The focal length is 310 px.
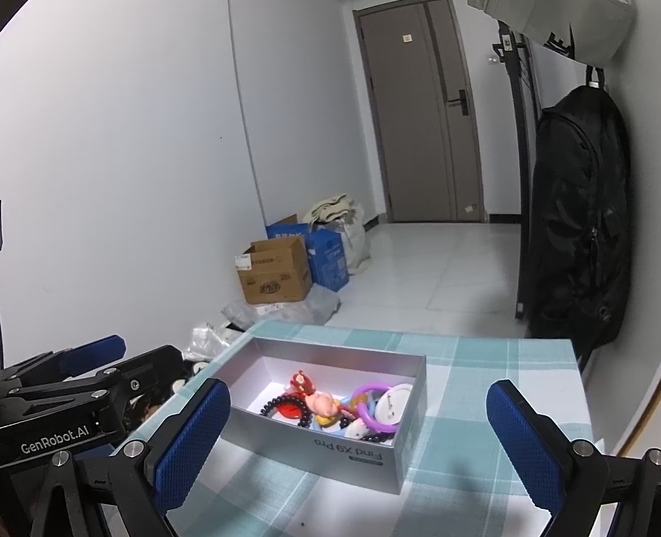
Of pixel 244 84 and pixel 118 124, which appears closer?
pixel 118 124

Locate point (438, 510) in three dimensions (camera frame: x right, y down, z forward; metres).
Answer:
(0.070, 0.163, 0.151)

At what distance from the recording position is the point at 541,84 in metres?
0.87

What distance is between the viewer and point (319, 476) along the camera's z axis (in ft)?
0.66

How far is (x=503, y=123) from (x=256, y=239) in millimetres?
1899

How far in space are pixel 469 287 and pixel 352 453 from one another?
1.29 meters

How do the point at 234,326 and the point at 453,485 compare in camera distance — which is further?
the point at 234,326

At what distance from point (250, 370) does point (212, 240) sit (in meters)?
0.99

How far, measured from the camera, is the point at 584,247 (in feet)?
1.04

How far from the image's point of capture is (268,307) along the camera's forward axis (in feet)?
3.95

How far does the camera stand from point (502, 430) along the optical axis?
0.08m

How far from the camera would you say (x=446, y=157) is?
7.155 feet

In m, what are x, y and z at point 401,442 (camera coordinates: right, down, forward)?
(0.043, 0.109, 0.168)

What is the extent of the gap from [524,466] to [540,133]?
55.0 cm

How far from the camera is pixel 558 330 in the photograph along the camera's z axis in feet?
1.25

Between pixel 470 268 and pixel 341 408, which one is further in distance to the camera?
pixel 470 268

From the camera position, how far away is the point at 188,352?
1.05m

